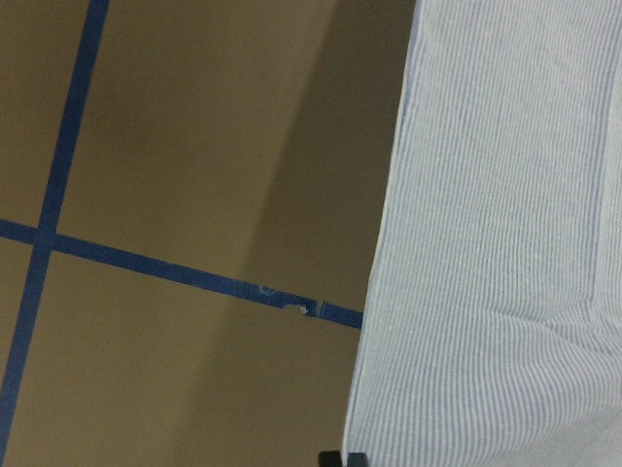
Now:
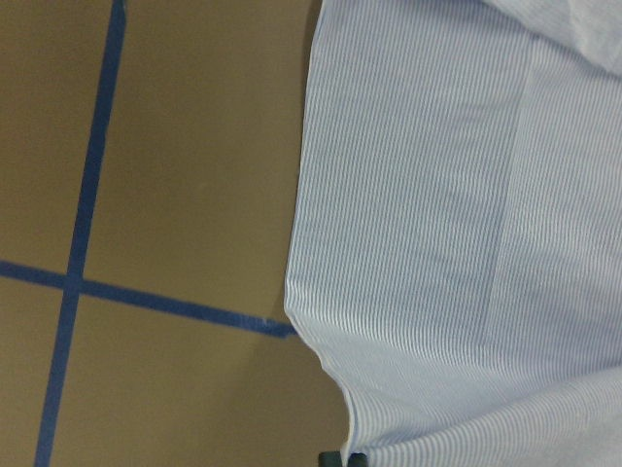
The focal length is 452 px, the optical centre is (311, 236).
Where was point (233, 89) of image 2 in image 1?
[235, 27]
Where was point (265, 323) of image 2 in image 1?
[261, 291]
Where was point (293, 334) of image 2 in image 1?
[293, 304]
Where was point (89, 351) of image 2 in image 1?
[61, 316]
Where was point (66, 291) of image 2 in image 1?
[37, 245]
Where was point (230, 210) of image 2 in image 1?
[226, 162]
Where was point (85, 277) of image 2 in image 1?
[58, 233]
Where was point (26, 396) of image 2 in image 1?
out of view
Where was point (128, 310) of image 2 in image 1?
[107, 271]
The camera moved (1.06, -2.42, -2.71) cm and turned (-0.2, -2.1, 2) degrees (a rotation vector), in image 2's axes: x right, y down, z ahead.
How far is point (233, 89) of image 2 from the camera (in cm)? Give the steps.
Same point in image 1: (235, 27)
Lens distortion: small
With the camera's turn undone = (235, 27) rotated by (0.2, 2.1, -2) degrees = (245, 29)
Shift in y = 29 - 89 = -60 px
Pixels from centre = 29 - 236 = -207 px
Depth = (focal length * move down - pixels from centre * move ahead) / shift = (452 * (-2.42) - (-207) * (-2.71)) / (-60) = (-1093.84 - 560.97) / (-60) = -1654.81 / (-60) = 27.6 cm
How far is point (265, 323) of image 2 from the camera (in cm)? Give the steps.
Same point in image 1: (261, 291)
Lens distortion: small
With the camera's turn undone = (261, 291) rotated by (0.2, 2.1, -2) degrees = (280, 291)
Shift in y = 291 - 323 = -32 px
Pixels from centre = 291 - 236 = 55 px
Depth = (focal length * move down - pixels from centre * move ahead) / shift = (452 * (-2.42) - 55 * (-2.71)) / (-32) = (-1093.84 - (-149.05)) / (-32) = -944.79 / (-32) = 29.5 cm
